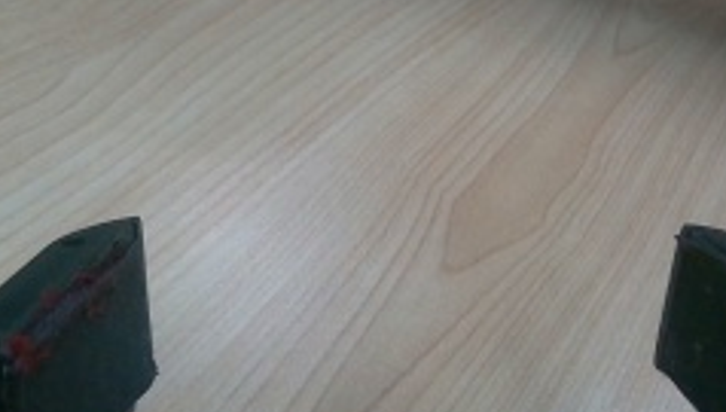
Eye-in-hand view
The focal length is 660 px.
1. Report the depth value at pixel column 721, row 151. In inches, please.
about 8.4 inches
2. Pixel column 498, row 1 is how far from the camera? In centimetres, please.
about 26.3 centimetres
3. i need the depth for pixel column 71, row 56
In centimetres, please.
about 20.9 centimetres
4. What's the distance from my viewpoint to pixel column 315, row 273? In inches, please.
about 6.3 inches
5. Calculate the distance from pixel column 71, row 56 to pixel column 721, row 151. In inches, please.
about 8.2 inches
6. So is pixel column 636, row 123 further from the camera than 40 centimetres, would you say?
no
